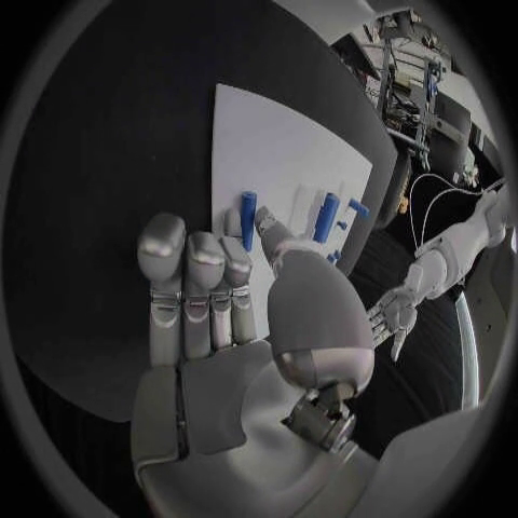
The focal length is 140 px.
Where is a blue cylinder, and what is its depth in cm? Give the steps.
Position in the image: (328, 210)
Edge pixels: (318, 240), (334, 195)
Span in pixels = √((334 − 318)² + (240 − 195)²) = 48 px
True span ≈ 6.2 cm
Distance from the camera = focal length × true span / span in pixels = 140 × 6.2 / 48 = 18.1 cm
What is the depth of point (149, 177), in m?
0.089
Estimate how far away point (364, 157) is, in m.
0.233
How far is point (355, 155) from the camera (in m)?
0.208
